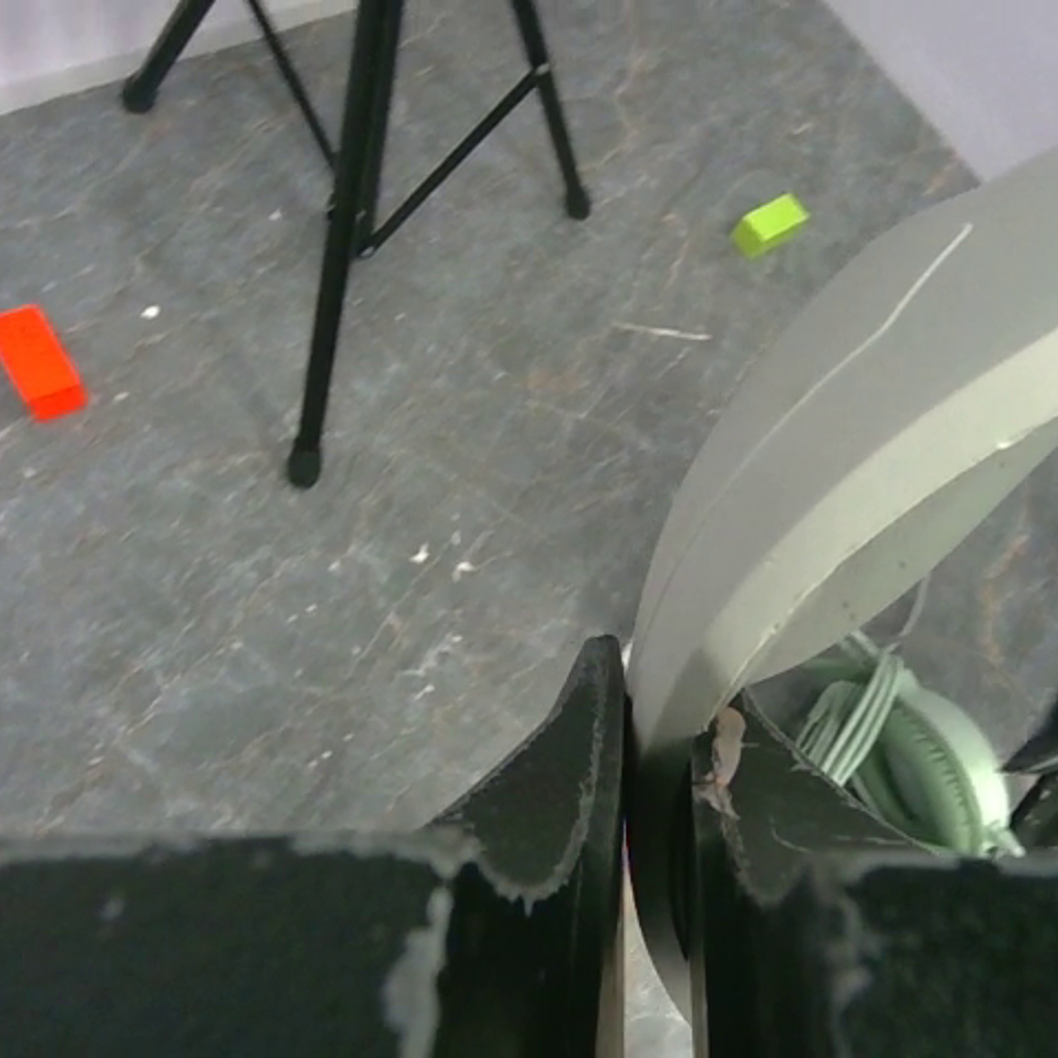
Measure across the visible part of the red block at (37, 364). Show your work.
Actual size ≈ 5.6 cm
Endpoints: (8, 312), (63, 412)
Apparent size = √((63 − 8)² + (412 − 312)²) = 114 px
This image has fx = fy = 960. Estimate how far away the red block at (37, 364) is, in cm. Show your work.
Depth = focal length × actual size ÷ apparent size = 960 × 5.6 ÷ 114 = 47.2 cm
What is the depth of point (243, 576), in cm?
49.7
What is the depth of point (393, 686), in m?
0.504
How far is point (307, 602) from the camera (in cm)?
50.4
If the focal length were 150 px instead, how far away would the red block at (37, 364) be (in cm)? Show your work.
Depth = focal length × actual size ÷ apparent size = 150 × 5.6 ÷ 114 = 7.4 cm
